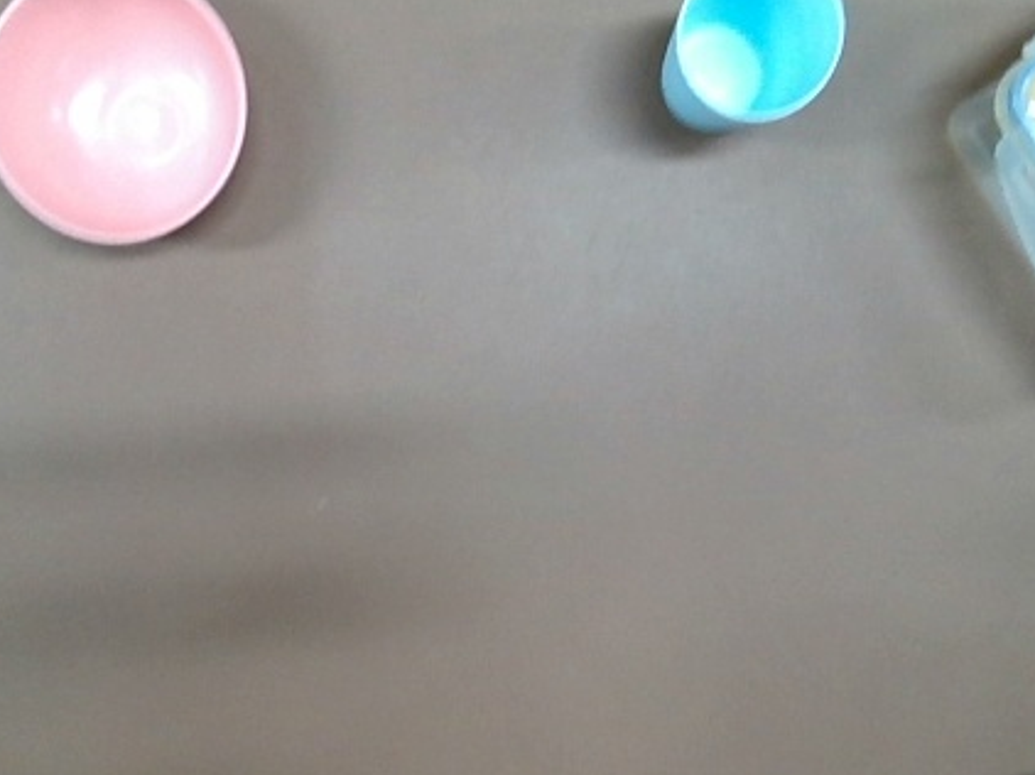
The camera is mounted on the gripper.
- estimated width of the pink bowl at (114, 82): 12.9 cm
